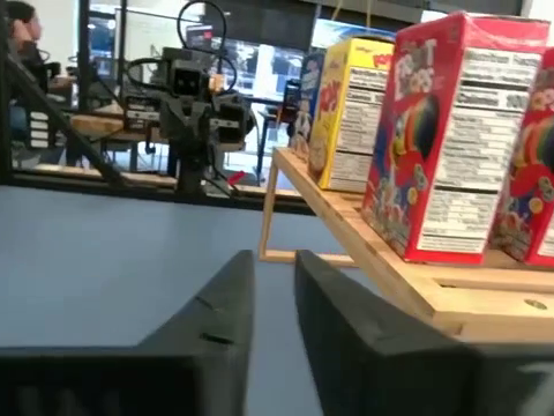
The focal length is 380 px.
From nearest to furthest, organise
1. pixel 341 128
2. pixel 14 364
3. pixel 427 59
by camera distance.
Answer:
pixel 14 364, pixel 427 59, pixel 341 128

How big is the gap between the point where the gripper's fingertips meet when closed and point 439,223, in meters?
0.12

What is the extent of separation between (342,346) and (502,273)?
17.1 centimetres

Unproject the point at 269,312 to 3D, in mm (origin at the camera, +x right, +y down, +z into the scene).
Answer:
(-10, 121, 436)

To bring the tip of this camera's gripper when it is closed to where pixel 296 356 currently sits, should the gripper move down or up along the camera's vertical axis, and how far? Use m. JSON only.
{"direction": "down", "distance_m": 0.127}

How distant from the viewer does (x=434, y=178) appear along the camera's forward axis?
18.6cm

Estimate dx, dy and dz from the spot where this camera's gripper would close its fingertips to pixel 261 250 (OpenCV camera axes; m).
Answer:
(-0.025, 0.045, 0.461)

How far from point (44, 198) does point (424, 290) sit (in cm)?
68.2

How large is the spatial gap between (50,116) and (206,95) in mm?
316

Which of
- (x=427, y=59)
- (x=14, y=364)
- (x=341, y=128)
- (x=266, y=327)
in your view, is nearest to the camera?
(x=14, y=364)

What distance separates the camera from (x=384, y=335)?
6.3 cm

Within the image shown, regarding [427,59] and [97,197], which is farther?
[97,197]

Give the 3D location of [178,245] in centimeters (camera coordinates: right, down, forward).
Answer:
(-15.0, 5.7, 55.9)

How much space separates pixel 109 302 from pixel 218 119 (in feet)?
1.06

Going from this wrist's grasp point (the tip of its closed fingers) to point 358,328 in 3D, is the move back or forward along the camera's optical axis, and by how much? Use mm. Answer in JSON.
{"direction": "back", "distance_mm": 45}

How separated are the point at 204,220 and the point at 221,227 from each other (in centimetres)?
3.8

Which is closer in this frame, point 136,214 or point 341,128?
point 341,128

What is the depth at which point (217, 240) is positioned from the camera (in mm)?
602

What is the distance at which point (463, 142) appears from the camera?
0.18 meters

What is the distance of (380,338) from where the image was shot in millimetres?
62

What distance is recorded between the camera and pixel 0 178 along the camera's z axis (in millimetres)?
672

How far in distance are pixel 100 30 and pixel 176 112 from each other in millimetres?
2588

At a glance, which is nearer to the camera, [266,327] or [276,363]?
[276,363]

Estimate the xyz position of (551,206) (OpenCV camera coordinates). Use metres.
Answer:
(0.146, -0.001, 0.214)

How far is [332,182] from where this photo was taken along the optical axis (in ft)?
1.06

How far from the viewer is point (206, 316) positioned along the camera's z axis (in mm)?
66

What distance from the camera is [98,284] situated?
1.399 feet
